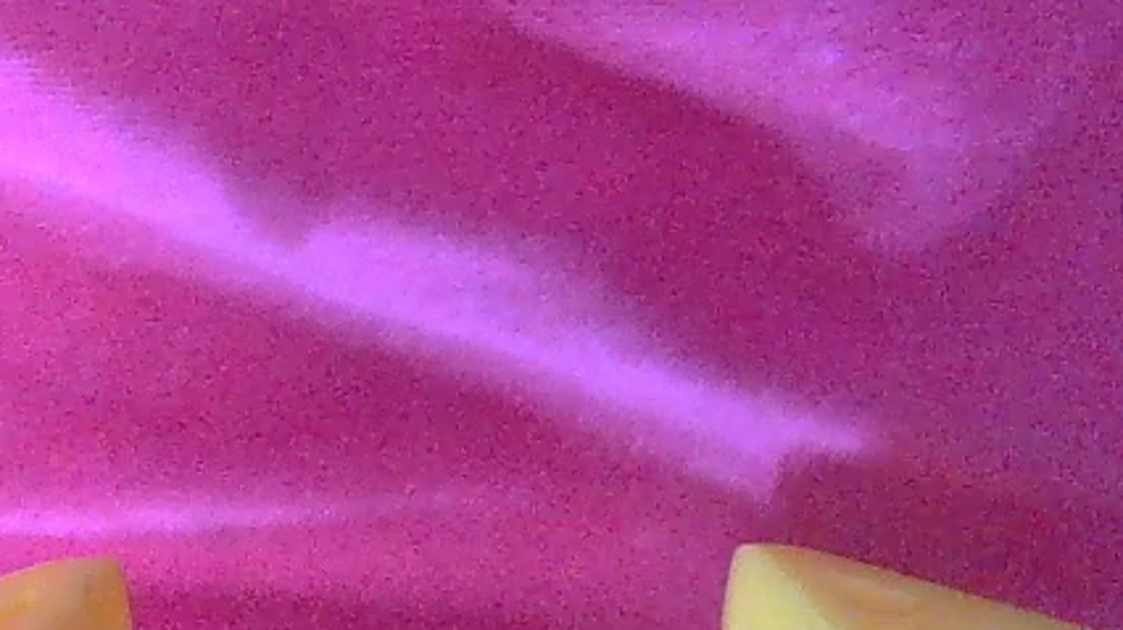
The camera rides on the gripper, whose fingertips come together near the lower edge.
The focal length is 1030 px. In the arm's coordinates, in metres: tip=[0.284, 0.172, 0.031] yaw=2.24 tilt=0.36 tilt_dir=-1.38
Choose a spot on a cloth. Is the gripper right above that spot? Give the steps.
Cloth: at (399, 112)
Where the gripper would land: (470, 520)
Gap right in the picture ≈ -0.006 m
Gap up in the picture ≈ 0.043 m
Picture right, in the arm's axes = (cos(yaw), sin(yaw)) = (cos(2.24), sin(2.24)) = (-0.620, 0.784)
Picture up, in the arm's axes = (-sin(yaw), cos(yaw)) = (-0.784, -0.620)
Move = gap right * picture right + gap up * picture up = -0.006 * (-0.620, 0.784) + 0.043 * (-0.784, -0.620) = (-0.030, -0.031) m
Goal = tip + move = (0.284, 0.172) + (-0.030, -0.031) = (0.254, 0.141) m
Distance to move = sqrt((-0.030)^2 + (-0.031)^2) = 0.043 m
Lined up (within 0.02 m)? 0.043 >= 0.02, so no
